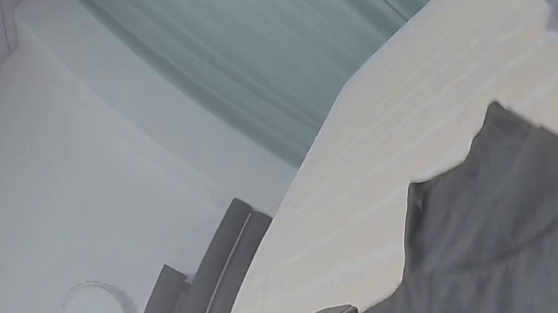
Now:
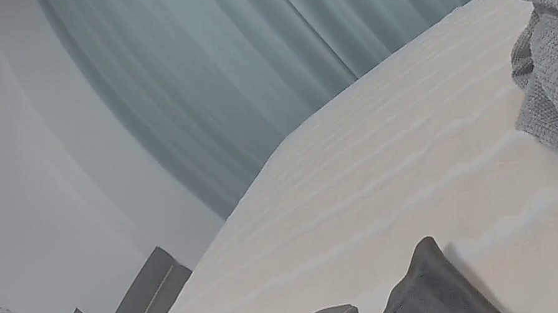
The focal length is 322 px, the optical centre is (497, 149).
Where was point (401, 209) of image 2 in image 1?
[472, 97]
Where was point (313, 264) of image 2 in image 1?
[409, 149]
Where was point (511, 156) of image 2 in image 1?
[546, 50]
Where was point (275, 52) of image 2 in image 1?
[327, 6]
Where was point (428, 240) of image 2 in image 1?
[495, 101]
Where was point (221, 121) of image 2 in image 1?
[283, 77]
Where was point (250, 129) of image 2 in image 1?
[312, 80]
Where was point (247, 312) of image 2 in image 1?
[354, 199]
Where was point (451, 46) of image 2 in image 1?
out of view
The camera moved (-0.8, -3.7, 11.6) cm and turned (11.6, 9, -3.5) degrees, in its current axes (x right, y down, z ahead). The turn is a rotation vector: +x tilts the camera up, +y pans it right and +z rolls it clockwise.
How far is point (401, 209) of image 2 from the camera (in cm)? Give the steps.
Match in image 1: (472, 97)
Lens distortion: small
Without the rotation = (472, 97) rotated by (-11.6, -9, 3.5) degrees = (422, 159)
Shift in y = 159 − 209 = -50 px
Pixels from centre = 159 − 149 = 10 px
Depth = (focal length × move down − pixels from centre × move ahead) ÷ shift = (322 × (-3.7) − 10 × 11.6) ÷ (-50) = (-1191.4 − 116) ÷ (-50) = -1307.4 ÷ (-50) = 26.1 cm
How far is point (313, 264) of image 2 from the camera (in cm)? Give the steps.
Match in image 1: (409, 149)
Lens distortion: too large to triangulate
Estimated depth ≈ 27.5 cm
